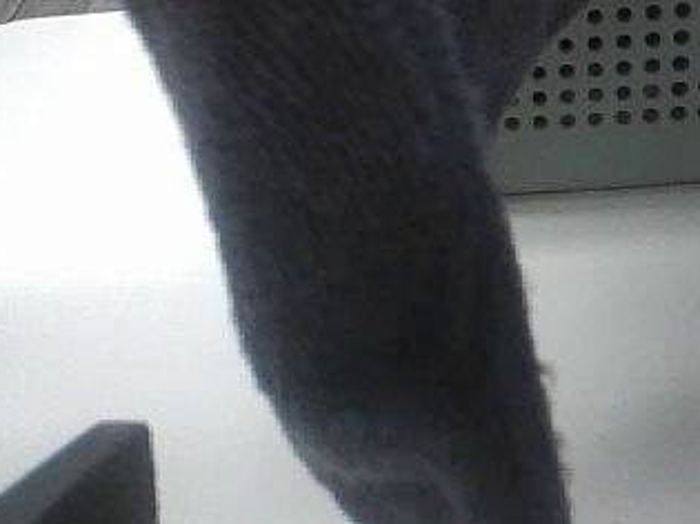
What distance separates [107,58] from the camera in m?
0.581

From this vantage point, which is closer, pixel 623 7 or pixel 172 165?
pixel 623 7

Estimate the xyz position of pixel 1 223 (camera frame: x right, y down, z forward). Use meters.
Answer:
(-0.136, -0.016, 0.460)

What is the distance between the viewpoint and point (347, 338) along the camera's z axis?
0.114 meters

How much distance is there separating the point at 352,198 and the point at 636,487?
0.215 meters

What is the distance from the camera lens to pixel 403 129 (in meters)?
0.102

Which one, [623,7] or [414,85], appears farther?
[623,7]

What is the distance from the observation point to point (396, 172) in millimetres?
104

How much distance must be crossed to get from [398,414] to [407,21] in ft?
0.132

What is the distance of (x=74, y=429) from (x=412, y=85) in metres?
0.275

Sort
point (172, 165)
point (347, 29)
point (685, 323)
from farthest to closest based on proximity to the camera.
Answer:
point (172, 165), point (685, 323), point (347, 29)

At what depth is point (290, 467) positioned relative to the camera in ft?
1.063

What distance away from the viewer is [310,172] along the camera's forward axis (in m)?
0.106

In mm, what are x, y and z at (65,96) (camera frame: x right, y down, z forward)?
(-134, -80, 551)

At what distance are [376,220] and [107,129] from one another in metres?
0.427

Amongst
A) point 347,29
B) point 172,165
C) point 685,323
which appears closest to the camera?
point 347,29

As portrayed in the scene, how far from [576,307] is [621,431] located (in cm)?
5.9

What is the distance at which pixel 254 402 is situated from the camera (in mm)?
349

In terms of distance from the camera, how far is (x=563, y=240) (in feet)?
1.285

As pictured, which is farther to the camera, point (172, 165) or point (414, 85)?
point (172, 165)

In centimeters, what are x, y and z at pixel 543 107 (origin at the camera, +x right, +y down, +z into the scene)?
(6.8, -5.4, 38.4)

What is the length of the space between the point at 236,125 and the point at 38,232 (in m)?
0.362

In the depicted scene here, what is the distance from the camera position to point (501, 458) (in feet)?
0.365
